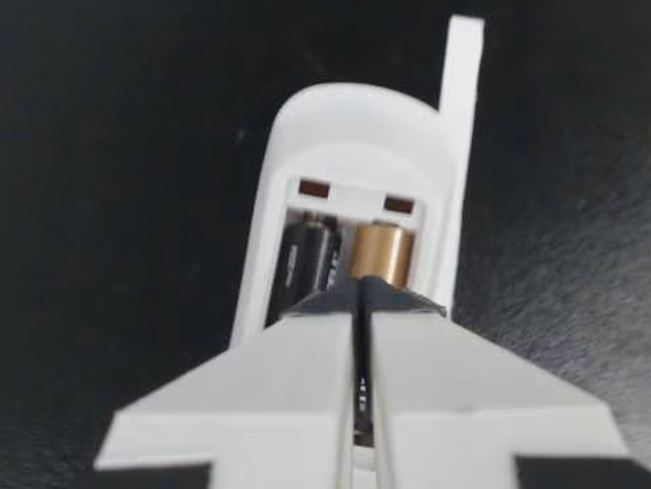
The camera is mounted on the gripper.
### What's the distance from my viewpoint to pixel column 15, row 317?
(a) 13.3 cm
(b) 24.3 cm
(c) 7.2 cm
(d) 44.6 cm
b

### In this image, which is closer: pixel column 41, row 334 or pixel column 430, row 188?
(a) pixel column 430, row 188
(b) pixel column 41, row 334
a

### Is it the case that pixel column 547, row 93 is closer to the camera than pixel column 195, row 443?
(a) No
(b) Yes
a

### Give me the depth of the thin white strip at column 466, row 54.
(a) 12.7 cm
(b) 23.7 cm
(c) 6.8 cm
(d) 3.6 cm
b

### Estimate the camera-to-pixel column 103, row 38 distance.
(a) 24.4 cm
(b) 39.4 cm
a

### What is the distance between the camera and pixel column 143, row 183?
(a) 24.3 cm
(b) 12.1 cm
a

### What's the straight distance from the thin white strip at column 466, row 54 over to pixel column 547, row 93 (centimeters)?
2.7 cm

